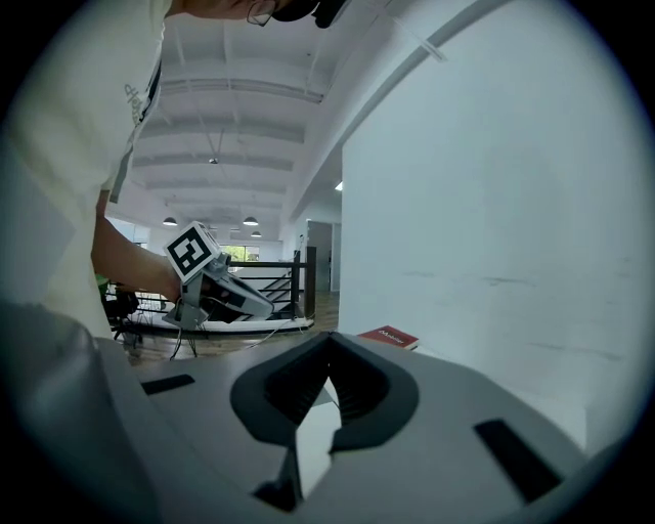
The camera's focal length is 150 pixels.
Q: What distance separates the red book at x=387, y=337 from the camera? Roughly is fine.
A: About 21 inches from the camera.
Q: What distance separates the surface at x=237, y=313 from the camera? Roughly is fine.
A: About 9 inches from the camera.
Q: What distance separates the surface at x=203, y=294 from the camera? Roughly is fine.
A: About 8 inches from the camera.
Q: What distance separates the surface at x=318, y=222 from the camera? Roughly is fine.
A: About 184 inches from the camera.
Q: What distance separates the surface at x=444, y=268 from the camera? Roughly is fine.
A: About 18 inches from the camera.
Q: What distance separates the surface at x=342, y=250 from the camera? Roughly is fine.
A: About 45 inches from the camera.
